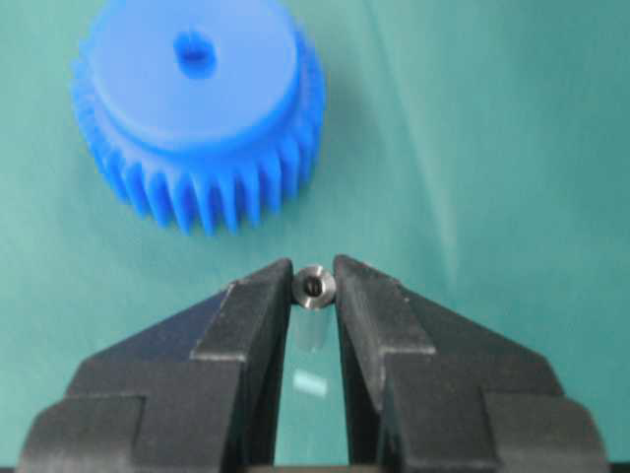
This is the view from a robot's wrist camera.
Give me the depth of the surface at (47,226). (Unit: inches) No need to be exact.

9 inches.

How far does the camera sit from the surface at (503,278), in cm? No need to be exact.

24 centimetres.

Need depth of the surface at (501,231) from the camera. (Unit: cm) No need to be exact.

25 centimetres.

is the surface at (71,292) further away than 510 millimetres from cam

No.

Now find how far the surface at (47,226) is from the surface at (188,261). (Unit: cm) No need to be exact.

5 centimetres.

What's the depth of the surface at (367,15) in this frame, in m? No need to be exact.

0.27 metres.

